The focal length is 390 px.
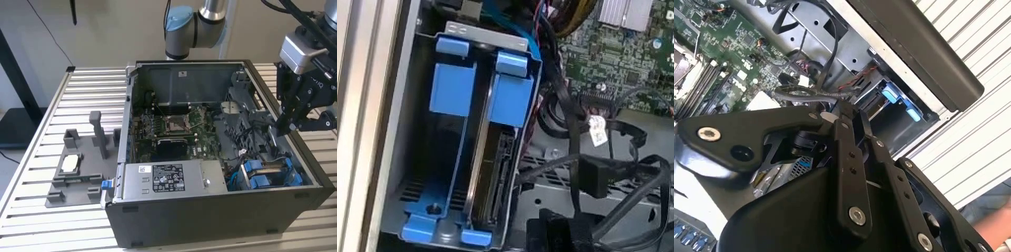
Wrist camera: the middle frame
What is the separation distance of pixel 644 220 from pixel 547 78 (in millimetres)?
133

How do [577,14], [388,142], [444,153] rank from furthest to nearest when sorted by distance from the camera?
[444,153] → [577,14] → [388,142]

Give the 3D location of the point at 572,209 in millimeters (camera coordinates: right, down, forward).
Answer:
(49, 61, 284)

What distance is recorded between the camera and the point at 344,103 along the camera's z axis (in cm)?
36.5

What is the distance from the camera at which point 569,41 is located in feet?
1.117

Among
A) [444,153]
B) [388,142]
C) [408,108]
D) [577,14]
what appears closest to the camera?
[388,142]

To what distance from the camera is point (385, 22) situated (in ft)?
1.164

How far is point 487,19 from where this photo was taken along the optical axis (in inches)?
10.42

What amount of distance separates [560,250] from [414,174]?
0.623ft

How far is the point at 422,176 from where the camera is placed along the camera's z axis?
30.4 centimetres

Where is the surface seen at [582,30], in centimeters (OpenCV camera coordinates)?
(6.9, -8.4, 34.0)

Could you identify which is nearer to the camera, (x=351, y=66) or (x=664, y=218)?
(x=664, y=218)

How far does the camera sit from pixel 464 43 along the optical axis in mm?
203

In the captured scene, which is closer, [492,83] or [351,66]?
[492,83]

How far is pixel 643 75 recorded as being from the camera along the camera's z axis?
1.154 ft

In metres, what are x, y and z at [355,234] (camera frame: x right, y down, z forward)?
(-0.145, 0.105, 0.387)

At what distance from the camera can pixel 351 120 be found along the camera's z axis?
0.368 meters

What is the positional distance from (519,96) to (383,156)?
0.253 ft

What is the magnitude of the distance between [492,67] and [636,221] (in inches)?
6.52

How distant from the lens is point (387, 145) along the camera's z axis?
0.663ft

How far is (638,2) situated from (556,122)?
0.422 ft

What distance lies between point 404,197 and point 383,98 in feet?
0.443

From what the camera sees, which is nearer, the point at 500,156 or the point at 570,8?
the point at 500,156
